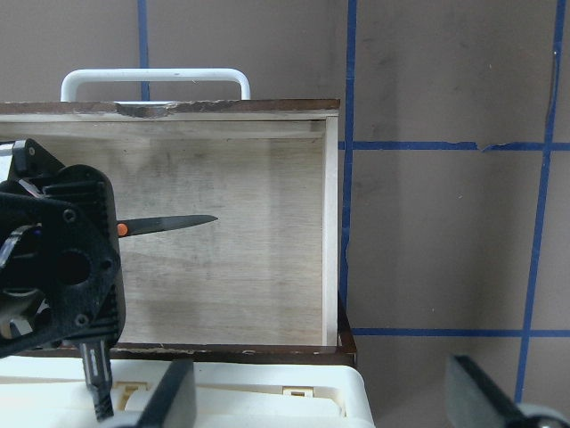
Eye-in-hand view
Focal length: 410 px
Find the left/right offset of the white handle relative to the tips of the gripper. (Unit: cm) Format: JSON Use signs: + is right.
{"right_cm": -19.9}
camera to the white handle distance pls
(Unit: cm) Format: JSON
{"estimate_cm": 36.3}
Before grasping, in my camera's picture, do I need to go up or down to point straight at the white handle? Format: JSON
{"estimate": "up"}
